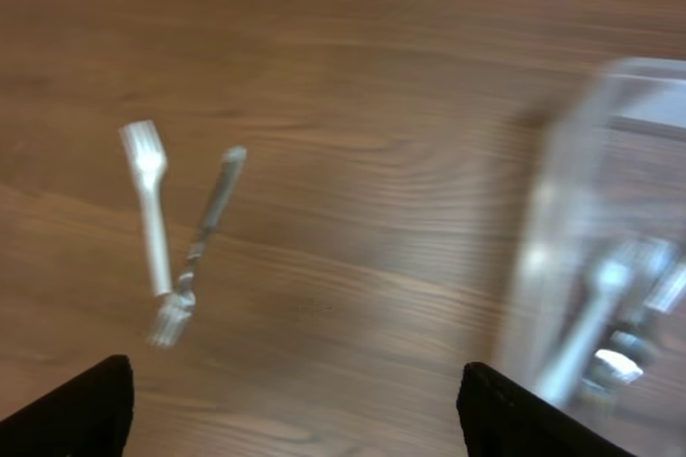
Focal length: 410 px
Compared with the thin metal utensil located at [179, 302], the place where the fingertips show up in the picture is lower.
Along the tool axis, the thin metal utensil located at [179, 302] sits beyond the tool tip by 261mm.
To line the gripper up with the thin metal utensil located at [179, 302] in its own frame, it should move 116mm left and 171mm down.
